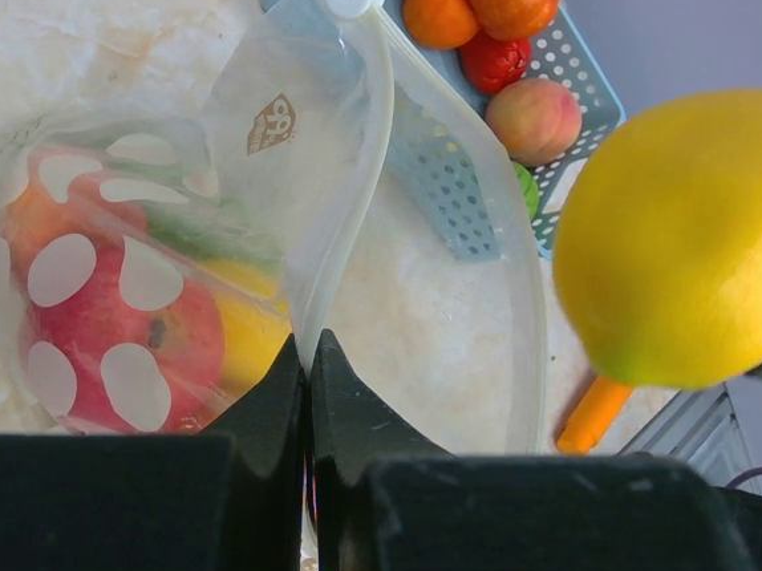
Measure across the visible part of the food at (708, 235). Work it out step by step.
Actual size ≈ 7.1 cm
Opposite edges: (708, 93), (708, 384)
Size in pixels = 384 - 93 = 291 px
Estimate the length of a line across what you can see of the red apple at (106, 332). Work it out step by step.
Actual size ≈ 7.0 cm
Opposite edges: (34, 323), (223, 348)
Size in pixels = √((223 - 34)² + (348 - 323)²) = 191 px
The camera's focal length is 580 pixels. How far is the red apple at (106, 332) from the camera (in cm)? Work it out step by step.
Distance from the camera = focal length × actual size / size in pixels = 580 × 7.0 / 191 = 21.3 cm
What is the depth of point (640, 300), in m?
0.133
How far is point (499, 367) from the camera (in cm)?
50.0
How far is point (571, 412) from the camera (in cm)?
54.2
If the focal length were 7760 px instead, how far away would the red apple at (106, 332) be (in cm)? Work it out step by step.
Distance from the camera = focal length × actual size / size in pixels = 7760 × 7.0 / 191 = 284.4 cm
